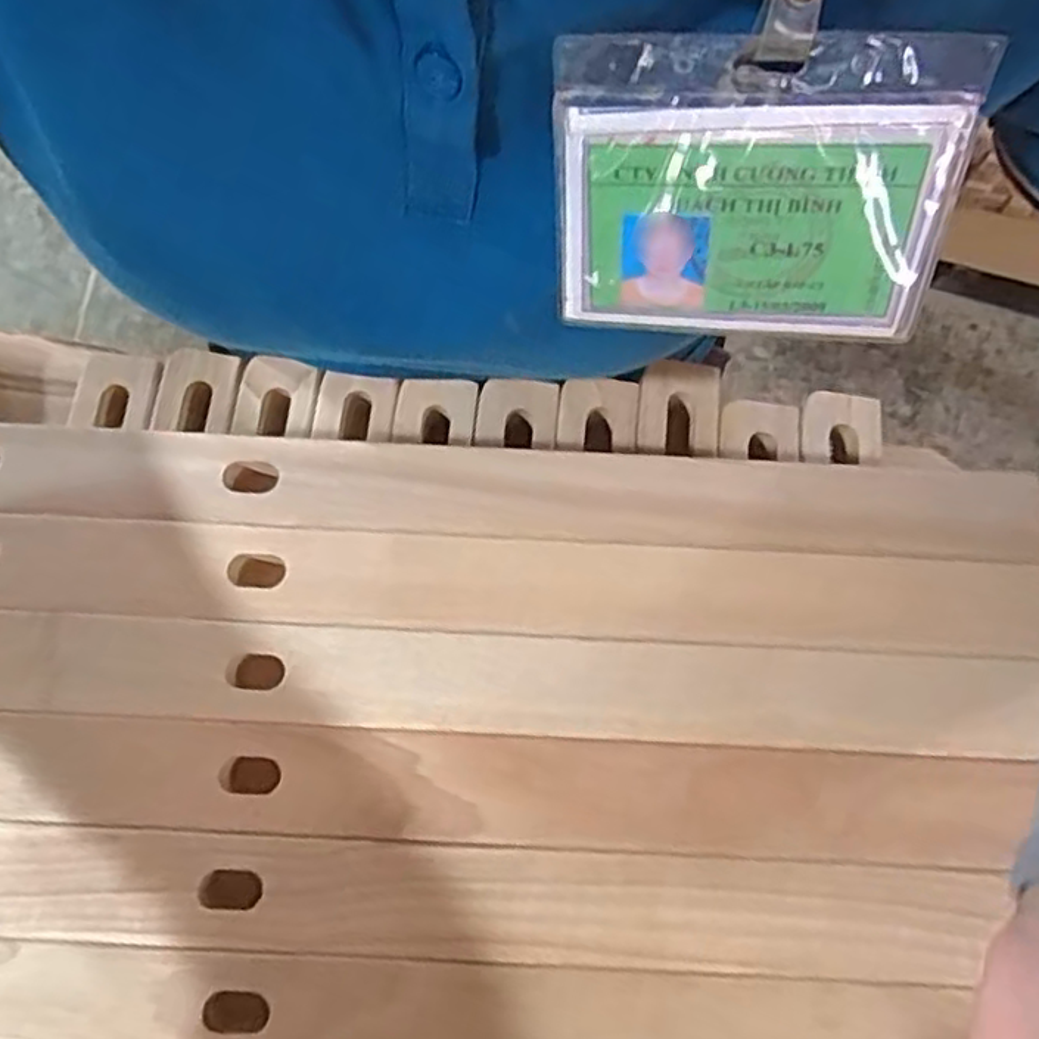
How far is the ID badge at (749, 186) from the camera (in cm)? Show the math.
Endpoints: (554, 126), (980, 126)
Physical size ≈ 10.9 cm
Size in pixels = 980 - 554 = 426 px
Focal length ≈ 870 px
Distance from the camera = focal length × physical size / size in pixels = 870 × 10.9 / 426 = 22.3 cm
